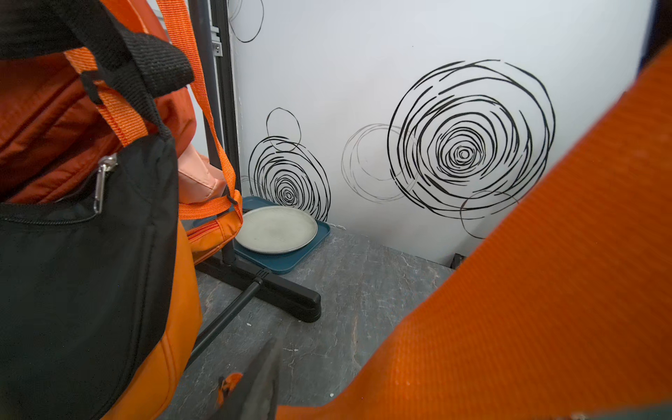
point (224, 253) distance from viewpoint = 43.4 centimetres.
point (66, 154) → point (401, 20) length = 55.7 centimetres.
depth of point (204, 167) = 28.1 centimetres.
